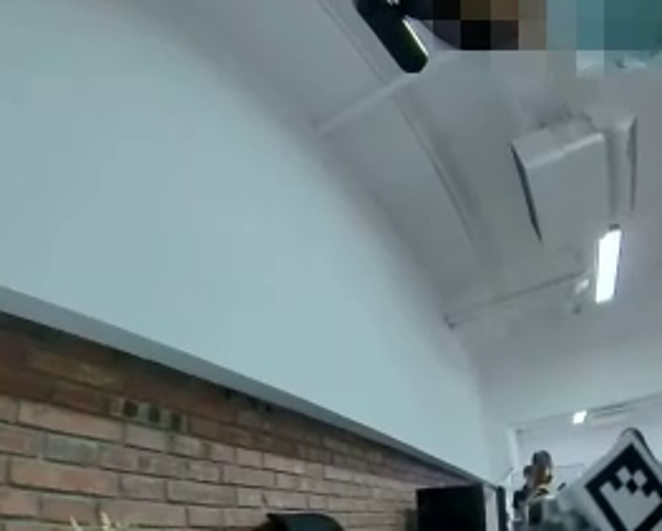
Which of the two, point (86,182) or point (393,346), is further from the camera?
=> point (393,346)
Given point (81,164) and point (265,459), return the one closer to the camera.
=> point (81,164)
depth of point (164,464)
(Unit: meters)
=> 0.700 meters
